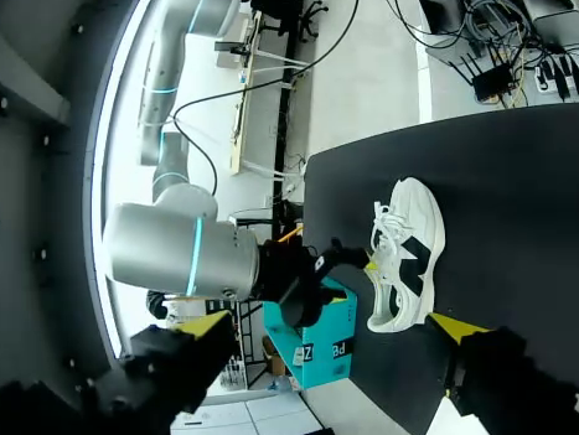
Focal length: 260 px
(1) Which of the spot at pixel x=149, y=191 or the spot at pixel x=324, y=254 is the shorter distance from the camera?
Solution: I'd say the spot at pixel x=324, y=254.
(2) Which of the spot at pixel x=324, y=112 or the spot at pixel x=120, y=234 is the shorter distance from the camera?
Solution: I'd say the spot at pixel x=120, y=234.
(3) Which of the spot at pixel x=303, y=172 or the spot at pixel x=432, y=172 is the shorter distance from the camera?
Solution: I'd say the spot at pixel x=432, y=172.
(4) Quick sanity check: the spot at pixel x=234, y=122 more than 2 meters out from the camera?
Solution: Yes
(5) The spot at pixel x=324, y=254 from the spot at pixel x=303, y=172, distance in m?
Solution: ~2.67 meters
(6) What distance is there between the spot at pixel x=432, y=172 and the spot at pixel x=149, y=191 in m?
Solution: I'd say 3.29 meters.
(7) how far apart the spot at pixel x=234, y=122 and the spot at pixel x=120, y=234
(Unit: m)
Solution: Roughly 3.20 meters.
